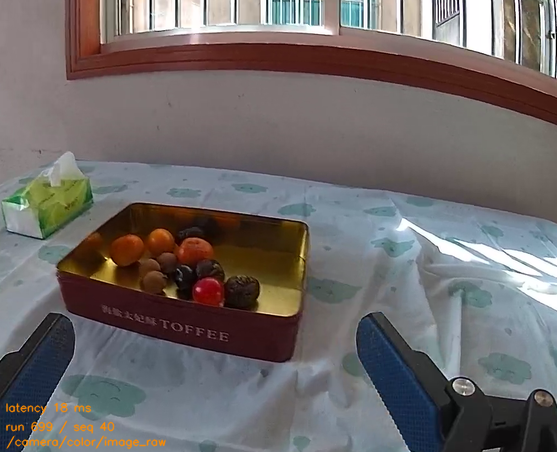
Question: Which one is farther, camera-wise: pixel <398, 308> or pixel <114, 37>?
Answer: pixel <114, 37>

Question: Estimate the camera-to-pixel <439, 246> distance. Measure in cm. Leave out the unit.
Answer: 47.5

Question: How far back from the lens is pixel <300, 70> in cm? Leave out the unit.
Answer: 70.2

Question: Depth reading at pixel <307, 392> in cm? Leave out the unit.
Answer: 24.5

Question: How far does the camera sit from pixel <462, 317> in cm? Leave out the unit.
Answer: 33.5

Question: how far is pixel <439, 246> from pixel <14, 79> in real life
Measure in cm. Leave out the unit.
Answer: 136.6

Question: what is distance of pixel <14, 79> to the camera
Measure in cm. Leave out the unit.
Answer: 85.9

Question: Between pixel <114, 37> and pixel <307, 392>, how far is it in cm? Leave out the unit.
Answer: 110.6

